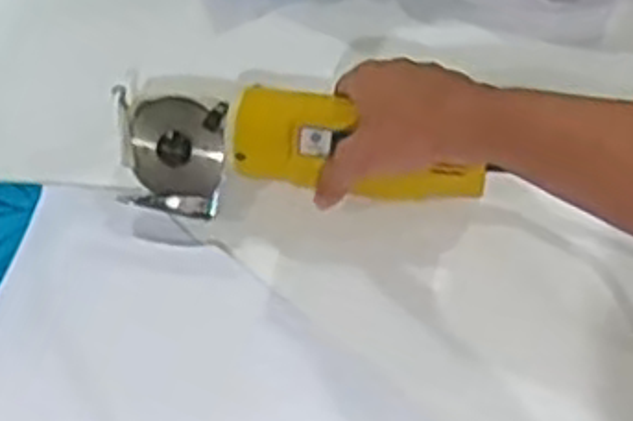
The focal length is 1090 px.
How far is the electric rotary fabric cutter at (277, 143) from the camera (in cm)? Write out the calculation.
Edges: (126, 168), (486, 171)
Real size parallel to the image plane ≈ 23.4 cm
Size in pixels = √((486 − 126)² + (171 − 168)²) = 360 px
Distance = focal length × real size ÷ size in pixels = 1090 × 23.4 ÷ 360 = 70.8 cm
